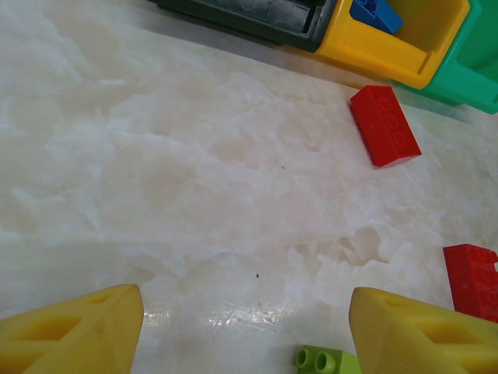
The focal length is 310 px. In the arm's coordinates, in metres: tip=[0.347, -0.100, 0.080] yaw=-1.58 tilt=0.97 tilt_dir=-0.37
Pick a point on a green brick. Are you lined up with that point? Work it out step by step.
Green brick: at (327, 361)
Where the gripper would land if lowered straight down: (182, 310)
Error right in the image: about 0.062 m
Error up in the image: about -0.022 m
Image right, in the arm's axes = (cos(yaw), sin(yaw)) = (cos(-1.58), sin(-1.58)) = (-0.009, -1.000)
Image up, in the arm's axes = (-sin(yaw), cos(yaw)) = (1.000, -0.009)
Move = error right * image right + error up * image up = 0.062 * (-0.009, -1.000) + (-0.022) * (1.000, -0.009) = (-0.023, -0.062) m
Goal = tip + move = (0.347, -0.100) + (-0.023, -0.062) = (0.324, -0.162) m
Distance to move = sqrt((-0.023)^2 + (-0.062)^2) = 0.066 m
Lined up (within 0.02 m)? 0.066 >= 0.02, so no
